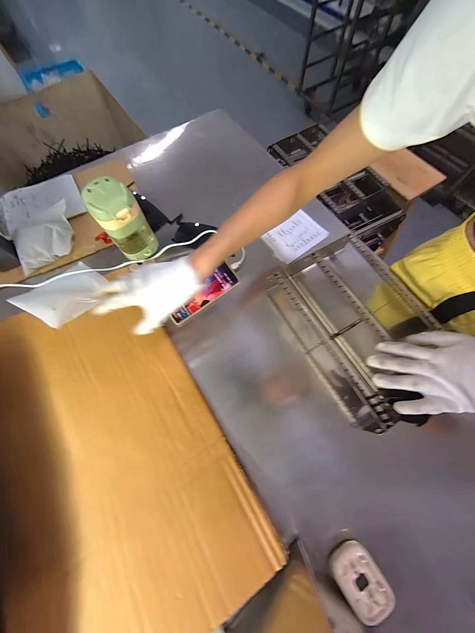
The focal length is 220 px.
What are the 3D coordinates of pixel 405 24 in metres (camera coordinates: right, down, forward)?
(1.203, -2.092, 1.596)

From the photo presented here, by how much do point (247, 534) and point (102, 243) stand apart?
24.41 inches

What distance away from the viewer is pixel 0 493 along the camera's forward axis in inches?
12.53

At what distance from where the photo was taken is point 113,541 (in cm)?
32.2

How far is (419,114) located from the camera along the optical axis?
19.6cm

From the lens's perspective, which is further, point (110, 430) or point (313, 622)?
point (110, 430)

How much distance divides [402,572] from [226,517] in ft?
3.15

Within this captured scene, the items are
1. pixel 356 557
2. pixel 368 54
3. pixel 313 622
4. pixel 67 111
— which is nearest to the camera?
pixel 313 622

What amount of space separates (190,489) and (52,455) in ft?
0.77

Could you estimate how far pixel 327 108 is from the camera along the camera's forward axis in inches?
70.28

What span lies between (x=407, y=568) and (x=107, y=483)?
112.6cm

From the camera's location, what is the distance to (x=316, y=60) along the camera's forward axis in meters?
1.87

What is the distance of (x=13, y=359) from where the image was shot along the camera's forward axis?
0.42m

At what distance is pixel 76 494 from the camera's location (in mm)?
341

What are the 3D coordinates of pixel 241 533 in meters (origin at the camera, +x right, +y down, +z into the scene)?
(0.005, 0.308, 0.317)

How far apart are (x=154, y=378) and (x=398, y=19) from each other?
9.260 feet

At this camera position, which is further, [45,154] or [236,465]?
[45,154]

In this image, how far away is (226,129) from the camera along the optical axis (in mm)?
653

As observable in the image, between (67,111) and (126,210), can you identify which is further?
(67,111)

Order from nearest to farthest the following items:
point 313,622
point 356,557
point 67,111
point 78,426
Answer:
point 313,622
point 356,557
point 78,426
point 67,111

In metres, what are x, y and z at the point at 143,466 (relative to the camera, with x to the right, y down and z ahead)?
(-0.152, 0.243, 0.361)

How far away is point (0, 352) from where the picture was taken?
1.339ft

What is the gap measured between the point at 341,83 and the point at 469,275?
2.27m
